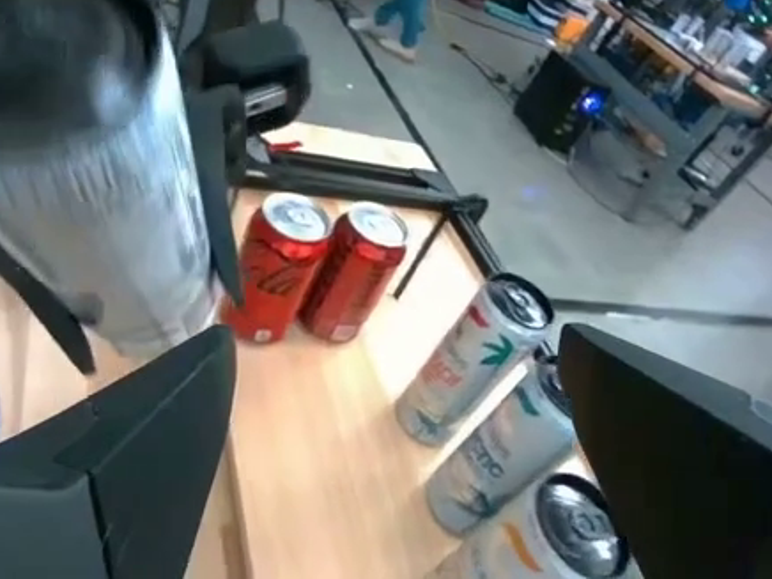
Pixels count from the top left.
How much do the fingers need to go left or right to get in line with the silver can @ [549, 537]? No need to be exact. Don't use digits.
Right eight centimetres.

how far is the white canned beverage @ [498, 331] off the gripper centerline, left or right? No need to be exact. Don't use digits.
Right nine centimetres.

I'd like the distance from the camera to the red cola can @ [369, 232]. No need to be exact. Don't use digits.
Forty-six centimetres.

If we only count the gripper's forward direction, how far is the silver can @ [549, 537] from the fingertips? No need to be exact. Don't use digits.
Eleven centimetres.

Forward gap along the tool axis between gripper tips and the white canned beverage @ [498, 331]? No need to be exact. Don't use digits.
Twenty-six centimetres.

